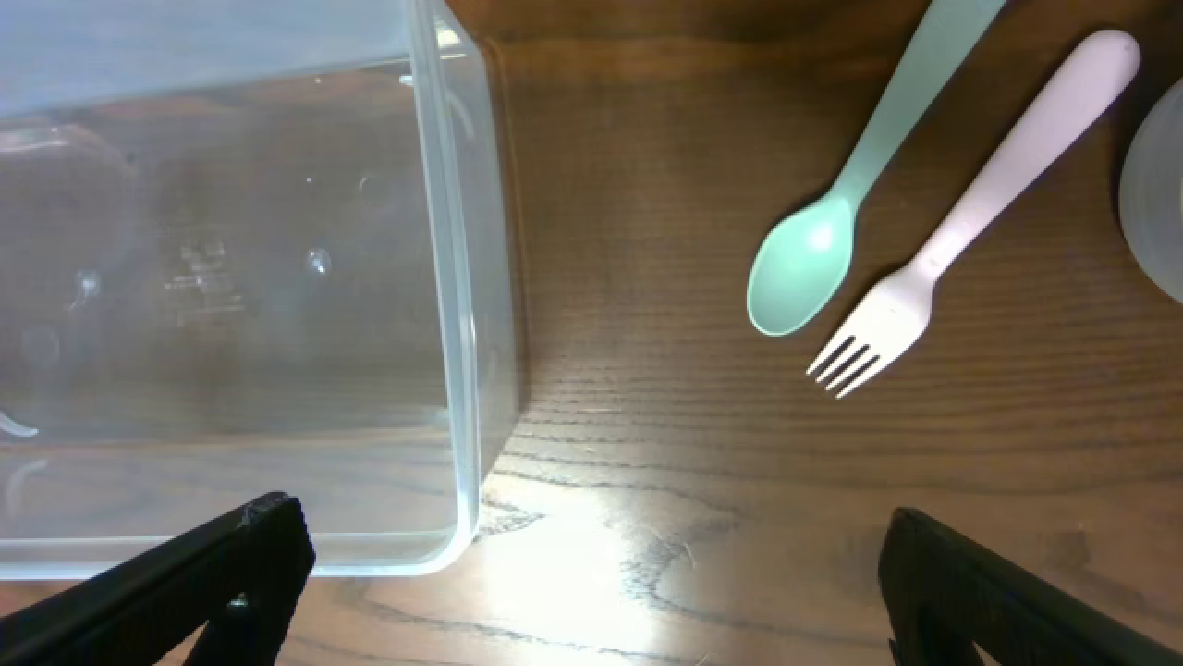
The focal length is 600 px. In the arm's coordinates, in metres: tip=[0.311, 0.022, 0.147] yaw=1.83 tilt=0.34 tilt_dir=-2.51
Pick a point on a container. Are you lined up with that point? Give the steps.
Container: at (256, 304)
Going straight down, the gripper lands at: (636, 372)
Error right in the picture ~ -0.173 m
Error up in the picture ~ 0.026 m
Picture right, in the arm's axes = (cos(yaw), sin(yaw)) = (cos(1.83), sin(1.83)) = (-0.256, 0.967)
Picture up, in the arm's axes = (-sin(yaw), cos(yaw)) = (-0.967, -0.256)
Move = error right * picture right + error up * picture up = -0.173 * (-0.256, 0.967) + 0.026 * (-0.967, -0.256) = (0.019, -0.174) m
New position = tip + move = (0.311, 0.022) + (0.019, -0.174) = (0.330, -0.152) m
Length of the move = sqrt(0.019**2 + (-0.174)**2) = 0.175 m
Lined up (within 0.02 m)? 0.175 >= 0.02, so no
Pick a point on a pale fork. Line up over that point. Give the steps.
Pale fork: at (884, 324)
Going straight down, the gripper lands at: (636, 372)
Error right in the picture ~ 0.095 m
Error up in the picture ~ 0.022 m
Picture right, in the arm's axes = (cos(yaw), sin(yaw)) = (cos(1.83), sin(1.83)) = (-0.256, 0.967)
Picture up, in the arm's axes = (-sin(yaw), cos(yaw)) = (-0.967, -0.256)
Move = error right * picture right + error up * picture up = 0.095 * (-0.256, 0.967) + 0.022 * (-0.967, -0.256) = (-0.046, 0.086) m
New position = tip + move = (0.311, 0.022) + (-0.046, 0.086) = (0.265, 0.108) m
Length of the move = sqrt((-0.046)**2 + 0.086**2) = 0.098 m
Already lined up (within 0.02 m)? 0.098 >= 0.02, so no
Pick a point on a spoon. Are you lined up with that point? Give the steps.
Spoon: at (803, 258)
Going straight down, the gripper lands at: (636, 372)
Error right in the picture ~ 0.064 m
Error up in the picture ~ 0.048 m
Picture right, in the arm's axes = (cos(yaw), sin(yaw)) = (cos(1.83), sin(1.83)) = (-0.256, 0.967)
Picture up, in the arm's axes = (-sin(yaw), cos(yaw)) = (-0.967, -0.256)
Move = error right * picture right + error up * picture up = 0.064 * (-0.256, 0.967) + 0.048 * (-0.967, -0.256) = (-0.063, 0.050) m
New position = tip + move = (0.311, 0.022) + (-0.063, 0.050) = (0.248, 0.072) m
Length of the move = sqrt((-0.063)**2 + 0.050**2) = 0.080 m
Lined up (within 0.02 m)? 0.080 >= 0.02, so no
